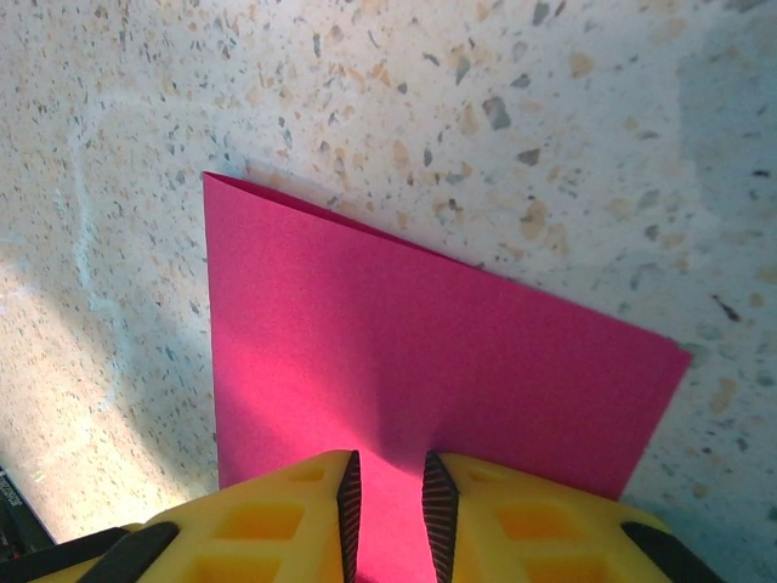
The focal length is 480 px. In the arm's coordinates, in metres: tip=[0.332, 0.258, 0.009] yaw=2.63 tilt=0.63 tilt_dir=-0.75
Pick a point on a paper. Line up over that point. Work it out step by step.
Paper: at (359, 340)
Where the gripper would land: (404, 466)
Error right in the picture ≈ -0.009 m
Error up in the picture ≈ 0.025 m
Picture right, in the arm's axes = (cos(yaw), sin(yaw)) = (cos(2.63), sin(2.63)) = (-0.872, 0.490)
Picture up, in the arm's axes = (-sin(yaw), cos(yaw)) = (-0.490, -0.872)
Move = error right × picture right + error up × picture up = -0.009 × (-0.872, 0.490) + 0.025 × (-0.490, -0.872) = (-0.004, -0.026) m
New position = tip + move = (0.332, 0.258) + (-0.004, -0.026) = (0.328, 0.232) m
Distance to move = √((-0.004)² + (-0.026)²) = 0.026 m
Lined up to begin with (within 0.02 m)? 0.026 ≥ 0.02, so no
